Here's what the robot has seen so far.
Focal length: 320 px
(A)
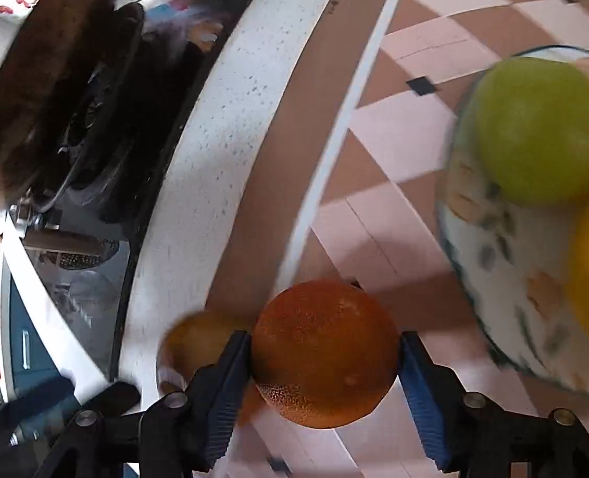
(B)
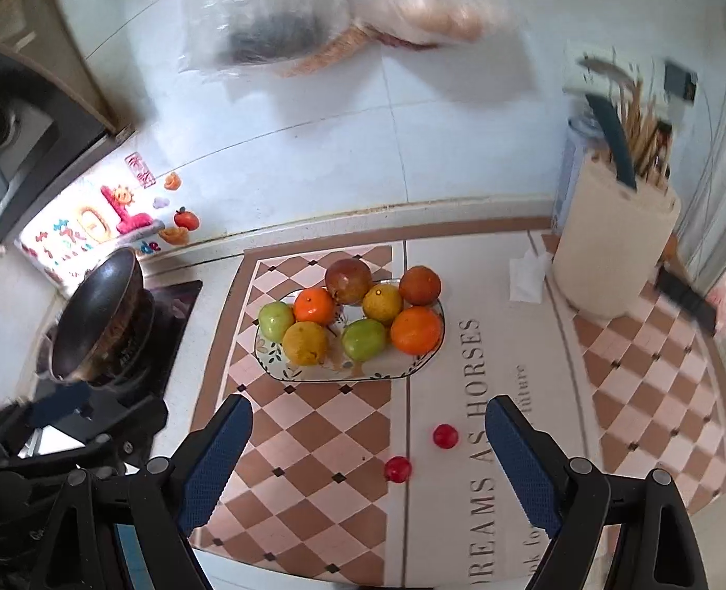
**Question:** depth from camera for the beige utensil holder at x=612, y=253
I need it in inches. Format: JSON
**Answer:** {"result_in": 12.2}

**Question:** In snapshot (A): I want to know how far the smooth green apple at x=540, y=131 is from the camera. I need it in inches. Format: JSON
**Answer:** {"result_in": 3.1}

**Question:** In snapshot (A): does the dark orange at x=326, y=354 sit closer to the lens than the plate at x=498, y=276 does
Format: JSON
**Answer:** {"result": true}

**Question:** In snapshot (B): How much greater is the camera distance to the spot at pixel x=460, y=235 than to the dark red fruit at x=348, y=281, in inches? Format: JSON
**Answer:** {"result_in": 4.5}

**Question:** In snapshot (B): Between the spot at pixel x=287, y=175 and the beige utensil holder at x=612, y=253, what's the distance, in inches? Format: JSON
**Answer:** {"result_in": 20.2}

